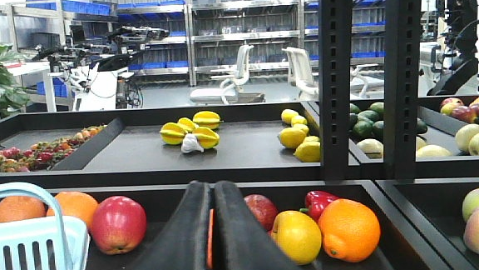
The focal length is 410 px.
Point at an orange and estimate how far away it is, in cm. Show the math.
Position in the image: (350, 228)
Endpoints: (341, 259), (356, 201)
Size in the image = √((356 - 341)² + (259 - 201)²) = 60 px
True size ≈ 9.5 cm
Depth = focal length × true size / size in the image = 410 × 9.5 / 60 = 64.9 cm
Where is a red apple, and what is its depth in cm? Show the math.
Position in the image: (119, 217)
Endpoints: (118, 196), (118, 253)
Size in the image = 253 - 196 = 57 px
True size ≈ 9.7 cm
Depth = focal length × true size / size in the image = 410 × 9.7 / 57 = 69.8 cm
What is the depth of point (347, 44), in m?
0.786
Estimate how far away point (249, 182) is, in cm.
92.1
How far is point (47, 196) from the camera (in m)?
0.374
